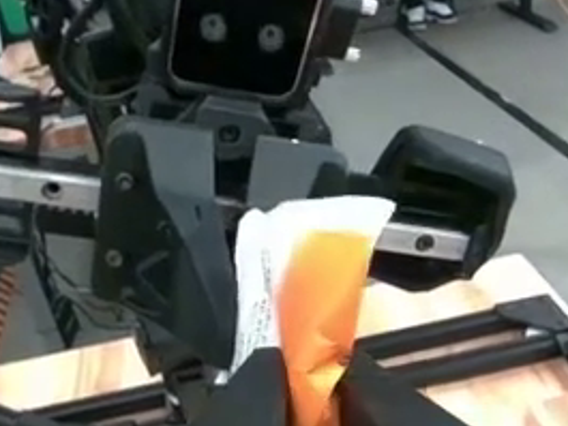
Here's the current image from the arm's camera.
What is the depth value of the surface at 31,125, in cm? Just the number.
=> 20.8
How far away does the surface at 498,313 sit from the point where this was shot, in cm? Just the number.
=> 73.5
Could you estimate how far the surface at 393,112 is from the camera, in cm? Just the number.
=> 362.9
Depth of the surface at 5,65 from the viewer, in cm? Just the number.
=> 199.9
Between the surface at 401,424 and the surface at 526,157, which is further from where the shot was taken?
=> surface at 526,157
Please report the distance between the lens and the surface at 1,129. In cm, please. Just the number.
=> 20.7
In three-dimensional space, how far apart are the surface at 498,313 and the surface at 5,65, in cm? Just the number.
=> 171.2
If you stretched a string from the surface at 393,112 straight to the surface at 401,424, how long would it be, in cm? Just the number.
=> 363.2
